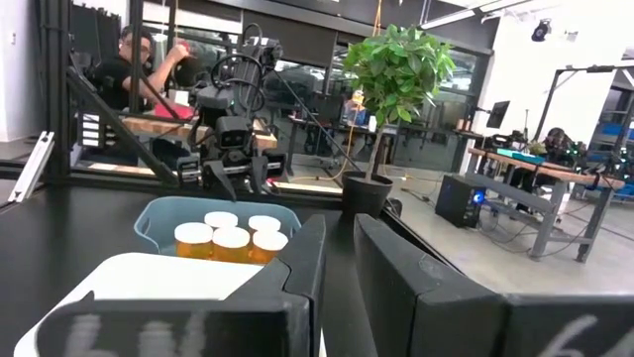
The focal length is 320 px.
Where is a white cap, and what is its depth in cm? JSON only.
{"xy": [192, 233], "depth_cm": 39.6}
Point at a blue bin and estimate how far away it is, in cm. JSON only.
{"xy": [170, 211], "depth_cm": 46.6}
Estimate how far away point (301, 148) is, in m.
4.727
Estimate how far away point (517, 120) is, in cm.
447.0
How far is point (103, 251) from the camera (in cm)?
44.4
